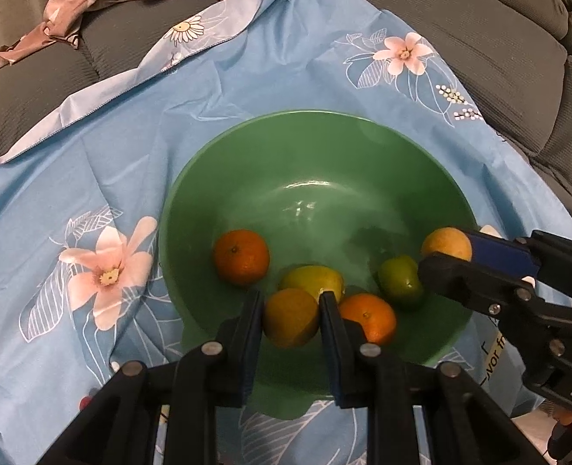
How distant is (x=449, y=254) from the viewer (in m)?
0.101

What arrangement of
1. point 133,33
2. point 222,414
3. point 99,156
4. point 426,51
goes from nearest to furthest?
point 222,414 < point 99,156 < point 133,33 < point 426,51

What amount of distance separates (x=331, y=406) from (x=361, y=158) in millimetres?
201

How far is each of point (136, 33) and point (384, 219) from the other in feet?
1.593

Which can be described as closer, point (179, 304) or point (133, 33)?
point (179, 304)

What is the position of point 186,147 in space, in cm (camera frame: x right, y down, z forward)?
(-11.3, -9.5, 27.5)

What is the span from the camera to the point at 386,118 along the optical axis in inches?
13.89

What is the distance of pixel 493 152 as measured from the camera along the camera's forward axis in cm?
30.2

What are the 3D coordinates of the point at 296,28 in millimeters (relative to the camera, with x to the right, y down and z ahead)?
(16, -400, 407)

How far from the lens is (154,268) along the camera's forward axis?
19.6 cm

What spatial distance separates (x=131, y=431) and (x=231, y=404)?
0.031 m

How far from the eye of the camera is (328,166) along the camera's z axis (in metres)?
0.234

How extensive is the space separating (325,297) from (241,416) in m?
0.117

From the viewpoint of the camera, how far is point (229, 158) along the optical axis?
0.632 feet

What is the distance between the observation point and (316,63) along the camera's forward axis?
1.359 ft

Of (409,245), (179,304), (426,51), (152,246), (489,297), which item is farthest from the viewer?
(426,51)

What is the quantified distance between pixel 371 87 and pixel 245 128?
1.062 ft

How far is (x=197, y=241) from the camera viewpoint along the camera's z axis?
0.175 metres

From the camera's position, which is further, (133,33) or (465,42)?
(465,42)

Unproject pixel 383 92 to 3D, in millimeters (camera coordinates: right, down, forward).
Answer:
(166, -242, 390)

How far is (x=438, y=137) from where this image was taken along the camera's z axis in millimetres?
318

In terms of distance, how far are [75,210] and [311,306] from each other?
0.286 m
